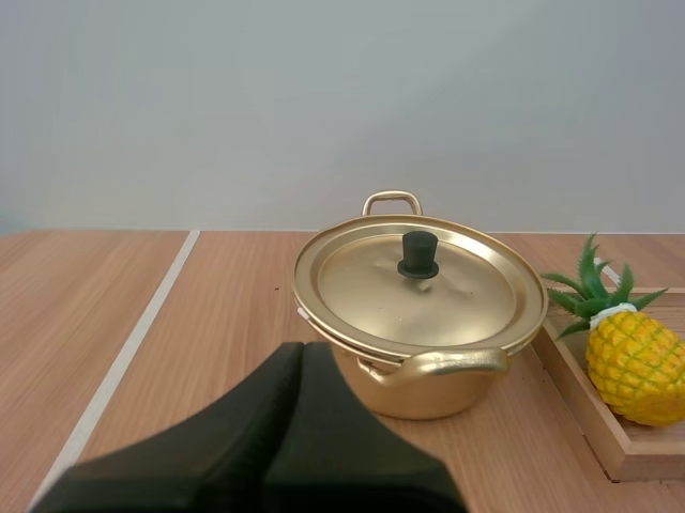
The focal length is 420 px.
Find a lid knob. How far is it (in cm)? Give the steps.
Pixel: (420, 245)
Edges: (417, 231), (417, 278)
Size in pixels = 278 − 231 = 47 px
Real size ≈ 3.1 cm
Distance from the camera = focal length × real size / size in pixels = 420 × 3.1 / 47 = 27.7 cm
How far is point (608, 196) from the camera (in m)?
0.486
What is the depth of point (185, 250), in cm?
44.7
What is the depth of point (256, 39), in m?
0.382
